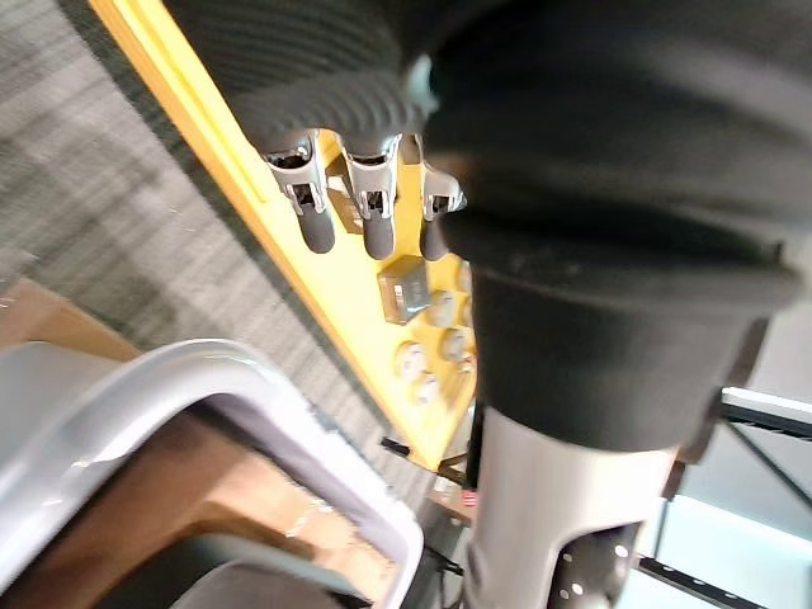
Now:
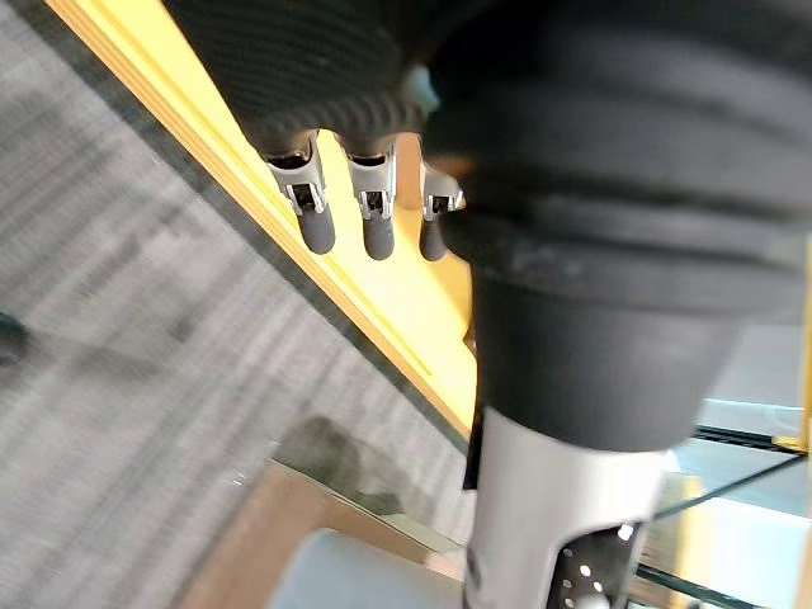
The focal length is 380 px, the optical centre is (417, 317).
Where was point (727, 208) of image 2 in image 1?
on the gripper
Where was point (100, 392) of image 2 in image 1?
out of view
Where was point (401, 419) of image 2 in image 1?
[236, 279]
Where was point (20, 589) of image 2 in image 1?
out of view
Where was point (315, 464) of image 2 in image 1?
[85, 292]
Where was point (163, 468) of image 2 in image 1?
out of view
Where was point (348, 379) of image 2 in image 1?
[154, 199]
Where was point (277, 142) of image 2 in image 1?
on the gripper
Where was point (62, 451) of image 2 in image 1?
out of view
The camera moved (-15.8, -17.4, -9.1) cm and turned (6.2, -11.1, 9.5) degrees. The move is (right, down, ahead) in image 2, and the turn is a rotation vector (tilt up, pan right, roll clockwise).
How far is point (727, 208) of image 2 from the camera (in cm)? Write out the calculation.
Same point in image 1: it moves with the camera, so can't triangulate
Depth ≈ 5.0 cm
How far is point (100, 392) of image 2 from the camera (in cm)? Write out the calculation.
Same point in image 1: out of view, so can't triangulate
Depth ≈ 46.9 cm
